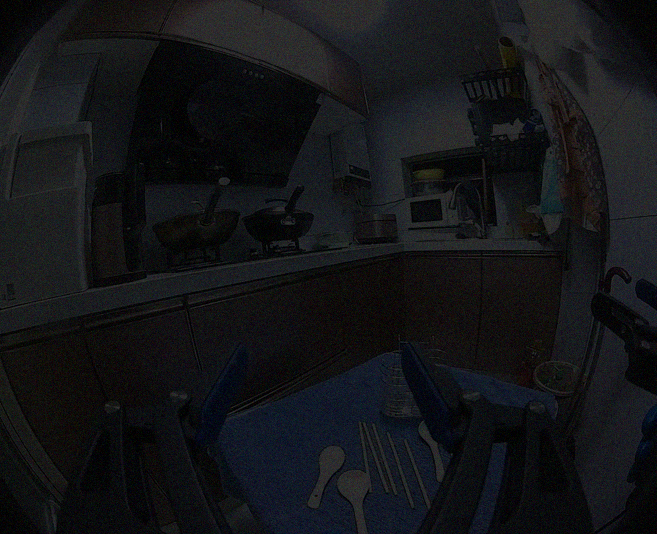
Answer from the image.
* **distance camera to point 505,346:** 41 inches
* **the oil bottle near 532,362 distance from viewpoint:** 32 inches
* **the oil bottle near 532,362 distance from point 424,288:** 28 inches
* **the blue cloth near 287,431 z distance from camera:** 18 inches
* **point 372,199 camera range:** 78 inches
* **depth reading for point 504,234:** 53 inches
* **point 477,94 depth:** 38 inches
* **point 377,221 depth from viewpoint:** 66 inches
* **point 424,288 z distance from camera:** 52 inches
